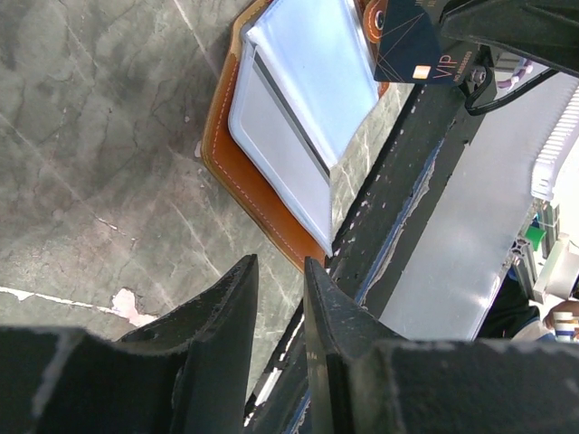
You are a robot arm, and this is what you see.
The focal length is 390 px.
How far does the spot at pixel [575, 73] lie from the point of view of this shot? In centimeters, please. Roughly is fine. Spell it out.
=> Nineteen centimetres
please estimate depth for the spot at pixel [472, 56]
In centimeters, please. Roughly is fine. Spell it out.
=> Twenty-one centimetres
How far back from the lens is the spot at pixel [244, 277]? In centimeters, please. Roughly is fine. Spell it out.
=> Twelve centimetres
What's the distance to the spot at pixel [452, 189] from the camera position? In centimeters, please. Roughly is fine. Spell it out.
=> Forty centimetres
How far into the scene is the spot at pixel [101, 277], counting from the camera? In centimeters, please. Roughly is fine. Spell it out.
=> Seventeen centimetres
What distance is the spot at pixel [99, 297] from the camera at? In centimeters, please. Roughly is fine. Spell it out.
=> Seventeen centimetres
